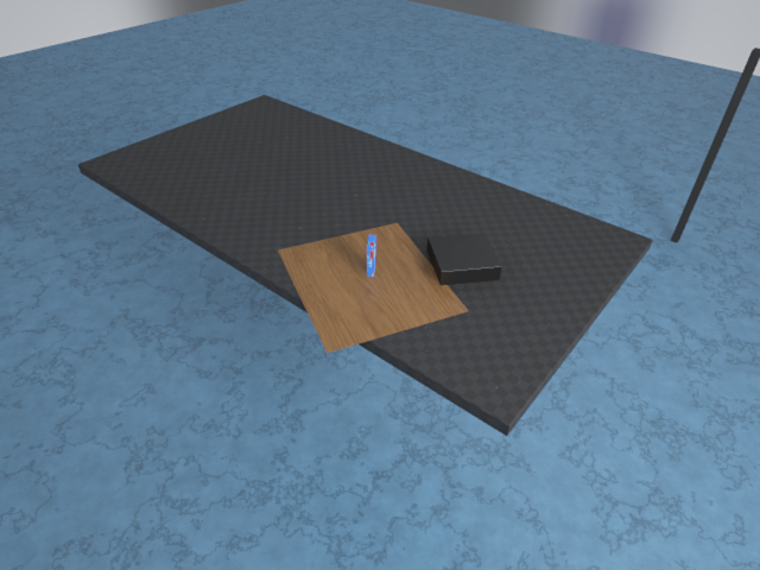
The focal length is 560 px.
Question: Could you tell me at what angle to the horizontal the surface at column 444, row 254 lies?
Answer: 0°.

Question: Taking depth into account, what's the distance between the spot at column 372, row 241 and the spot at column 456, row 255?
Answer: 17.8 centimetres.

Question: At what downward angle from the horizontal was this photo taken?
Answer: 40°.

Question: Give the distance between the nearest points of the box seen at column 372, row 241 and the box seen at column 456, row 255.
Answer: 11.9 centimetres.

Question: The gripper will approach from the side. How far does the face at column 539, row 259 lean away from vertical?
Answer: 90°.

